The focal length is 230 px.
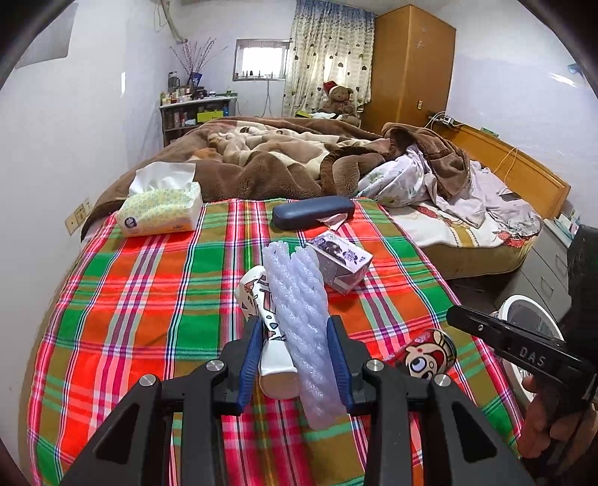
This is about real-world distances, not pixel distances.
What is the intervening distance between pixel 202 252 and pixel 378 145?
0.844 meters

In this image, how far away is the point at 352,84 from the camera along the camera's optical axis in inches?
74.16

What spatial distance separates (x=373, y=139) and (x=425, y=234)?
34.85 inches

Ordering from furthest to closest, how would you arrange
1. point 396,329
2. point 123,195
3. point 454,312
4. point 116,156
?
point 116,156
point 123,195
point 396,329
point 454,312

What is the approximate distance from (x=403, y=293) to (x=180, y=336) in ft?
0.854

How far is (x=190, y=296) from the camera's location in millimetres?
237

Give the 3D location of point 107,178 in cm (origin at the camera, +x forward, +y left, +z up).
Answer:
(101.5, 119.2, 52.8)

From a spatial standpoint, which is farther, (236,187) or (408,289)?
(236,187)

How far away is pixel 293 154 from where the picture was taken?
71.0cm

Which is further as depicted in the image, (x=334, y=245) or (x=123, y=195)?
(x=123, y=195)

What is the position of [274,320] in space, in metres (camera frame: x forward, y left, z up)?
(0.120, 0.012, -0.031)

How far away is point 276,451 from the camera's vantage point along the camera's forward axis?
13.2 centimetres

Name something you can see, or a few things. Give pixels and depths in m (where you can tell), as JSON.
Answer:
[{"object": "soft tissue pack", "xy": [160, 209], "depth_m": 0.291}, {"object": "red snack can", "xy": [422, 355]}, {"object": "purple milk carton", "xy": [341, 262], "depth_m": 0.243}, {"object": "fleecy brown blanket", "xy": [261, 165], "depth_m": 0.514}, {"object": "plaid cloth", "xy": [149, 299], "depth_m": 0.224}, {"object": "printed paper cup", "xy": [273, 359], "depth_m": 0.104}]

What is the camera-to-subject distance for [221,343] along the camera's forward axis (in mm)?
199

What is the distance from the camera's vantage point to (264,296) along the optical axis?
0.131m

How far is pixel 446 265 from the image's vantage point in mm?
643

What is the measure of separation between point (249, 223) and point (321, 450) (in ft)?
1.017

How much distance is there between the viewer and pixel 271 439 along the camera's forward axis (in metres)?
0.139
